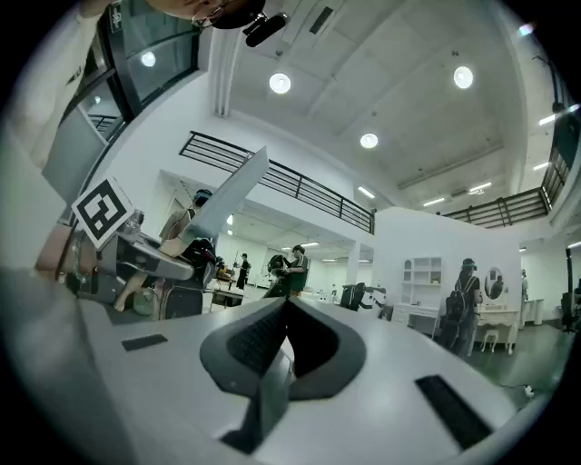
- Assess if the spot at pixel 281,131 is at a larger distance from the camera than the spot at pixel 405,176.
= No
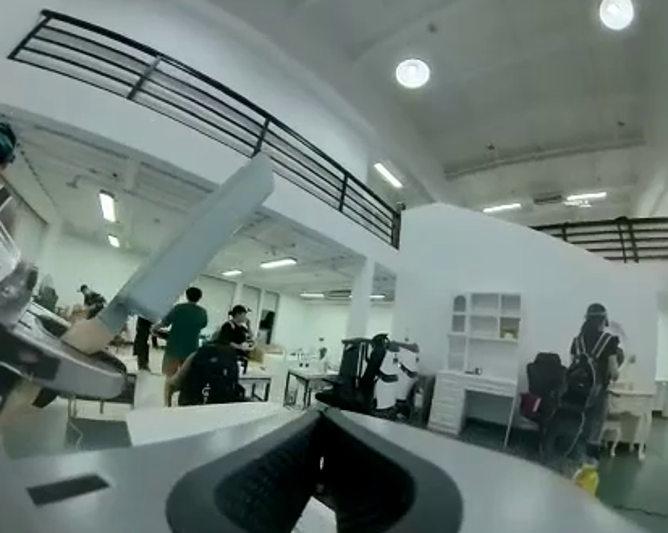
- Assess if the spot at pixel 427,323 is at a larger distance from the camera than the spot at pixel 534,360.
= Yes
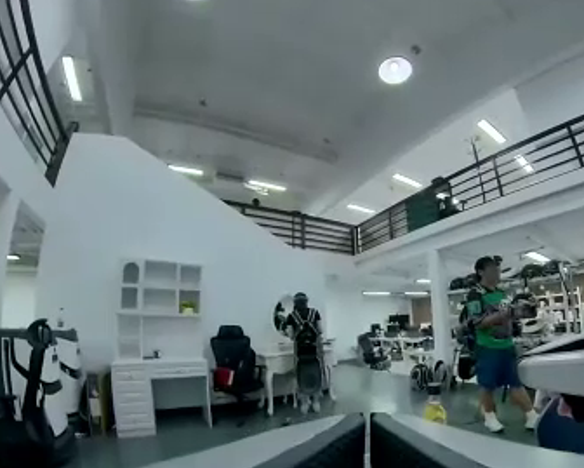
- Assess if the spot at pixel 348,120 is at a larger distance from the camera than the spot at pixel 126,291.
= Yes
